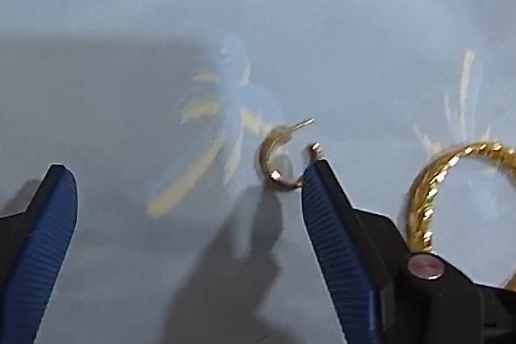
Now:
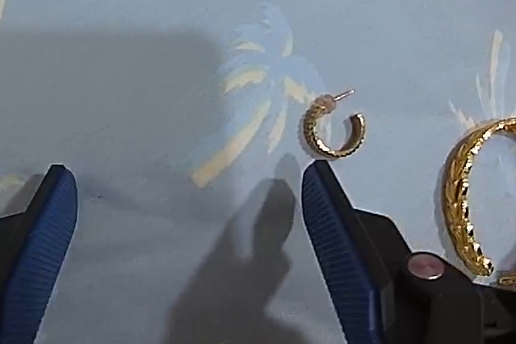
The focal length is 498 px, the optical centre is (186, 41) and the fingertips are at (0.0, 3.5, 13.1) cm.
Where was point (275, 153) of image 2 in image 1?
[232, 184]
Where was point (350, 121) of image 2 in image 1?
[308, 151]
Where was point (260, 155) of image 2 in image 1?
[215, 187]
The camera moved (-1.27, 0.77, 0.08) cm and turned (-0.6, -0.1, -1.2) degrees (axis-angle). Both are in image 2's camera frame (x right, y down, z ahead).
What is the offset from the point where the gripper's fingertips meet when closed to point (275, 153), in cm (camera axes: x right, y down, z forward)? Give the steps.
In image 1: (232, 184)
Lens distortion: small
Without the rotation = (232, 184) rotated by (0.6, 0.1, 1.2) degrees = (230, 179)
Disparity in x = 230 - 275 = -45 px
Pixels from centre = 230 - 186 = 44 px
Depth = (focal length * move right - pixels from centre * move ahead) / disparity = (498 * (-1.27) - 44 * 0.08) / (-45) = (-632.46 - 3.52) / (-45) = -635.98 / (-45) = 14.1 cm
Right of the camera ~ 2.6 cm
Down from the camera ~ 3.3 cm
Offset = (right, down, depth) - fingertips = (2.6, 3.3, 14.1) - (0.0, 3.5, 13.1) = (2.6, -0.2, 1.0) cm
If I closed now, would that point be between the fingertips? maybe
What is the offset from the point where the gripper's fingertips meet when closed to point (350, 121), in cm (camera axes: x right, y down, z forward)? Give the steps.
In image 1: (308, 151)
Lens distortion: small
Without the rotation = (308, 151) rotated by (0.6, 0.1, 1.2) degrees = (306, 148)
Disparity in x = 306 - 350 = -44 px
Pixels from centre = 306 - 186 = 120 px
Depth = (focal length * move right - pixels from centre * move ahead) / disparity = (498 * (-1.27) - 120 * 0.08) / (-44) = (-632.46 - 9.6) / (-44) = -642.06 / (-44) = 14.6 cm
Right of the camera ~ 5.1 cm
Down from the camera ~ 2.5 cm
Offset = (right, down, depth) - fingertips = (5.1, 2.5, 14.6) - (0.0, 3.5, 13.1) = (5.1, -1.0, 1.5) cm
If I closed now, would that point be between the fingertips? no
